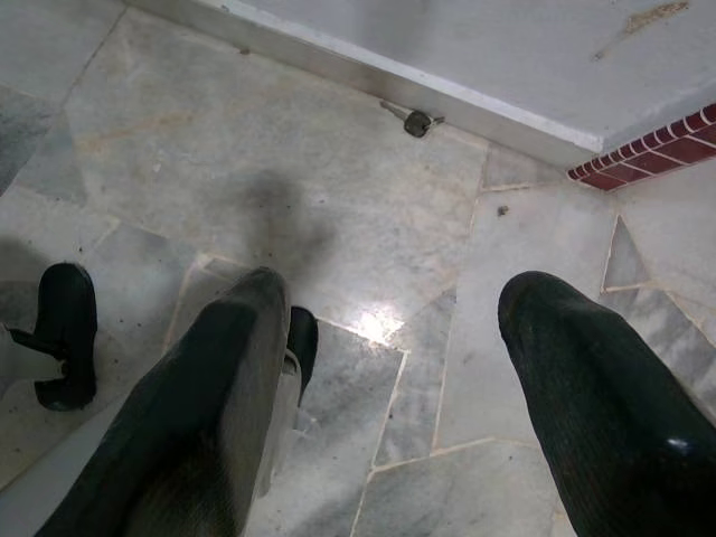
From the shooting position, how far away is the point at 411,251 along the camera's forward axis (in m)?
0.651

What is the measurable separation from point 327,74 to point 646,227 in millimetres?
510

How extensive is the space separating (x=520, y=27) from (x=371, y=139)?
270mm

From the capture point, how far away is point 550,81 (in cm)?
48.1

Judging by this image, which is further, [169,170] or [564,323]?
[169,170]

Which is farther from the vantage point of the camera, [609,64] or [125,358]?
[125,358]

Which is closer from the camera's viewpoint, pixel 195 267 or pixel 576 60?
pixel 576 60

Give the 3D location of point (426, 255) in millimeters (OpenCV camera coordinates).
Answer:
(101, -12, 651)

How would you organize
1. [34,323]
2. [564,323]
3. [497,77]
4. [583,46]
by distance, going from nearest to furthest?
[564,323]
[583,46]
[497,77]
[34,323]

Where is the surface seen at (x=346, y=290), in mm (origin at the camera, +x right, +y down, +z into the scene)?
(-14, 36, 645)

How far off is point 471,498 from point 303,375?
0.294m

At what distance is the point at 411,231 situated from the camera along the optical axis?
652 mm

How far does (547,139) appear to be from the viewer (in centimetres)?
58.9

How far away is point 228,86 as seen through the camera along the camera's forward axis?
2.133 ft

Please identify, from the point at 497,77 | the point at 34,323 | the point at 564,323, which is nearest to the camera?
the point at 564,323

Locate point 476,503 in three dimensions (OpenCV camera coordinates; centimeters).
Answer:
(16.9, 33.6, 63.9)

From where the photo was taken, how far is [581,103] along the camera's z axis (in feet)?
1.637

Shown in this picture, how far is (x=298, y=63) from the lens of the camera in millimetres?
632

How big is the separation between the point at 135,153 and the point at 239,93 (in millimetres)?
169

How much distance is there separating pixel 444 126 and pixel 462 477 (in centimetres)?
49.6

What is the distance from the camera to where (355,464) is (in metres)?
0.633

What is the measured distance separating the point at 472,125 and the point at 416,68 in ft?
0.404

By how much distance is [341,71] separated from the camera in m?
0.612
